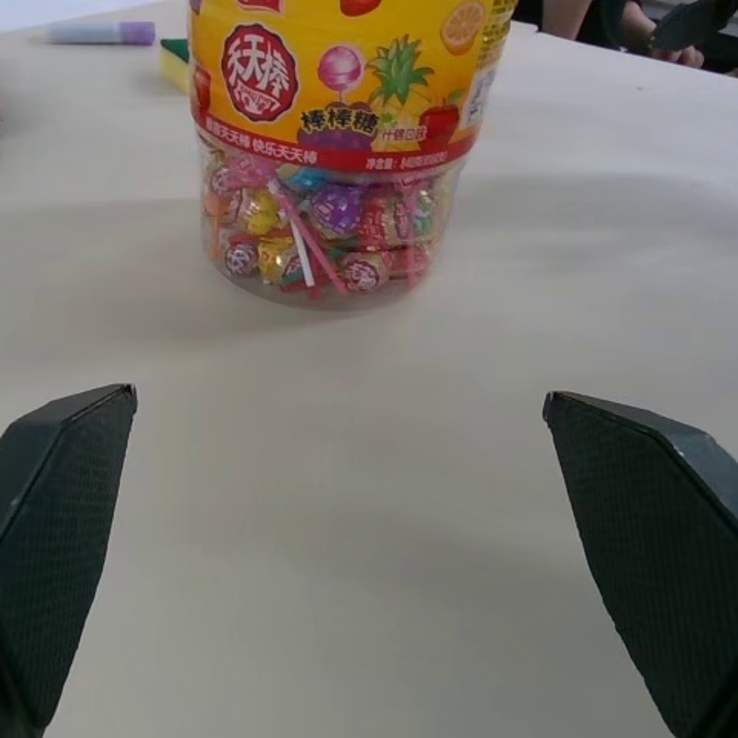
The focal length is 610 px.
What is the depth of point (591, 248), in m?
0.30
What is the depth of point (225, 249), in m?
0.26
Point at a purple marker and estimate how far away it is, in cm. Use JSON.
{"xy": [132, 34], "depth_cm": 53.6}
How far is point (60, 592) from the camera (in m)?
0.07
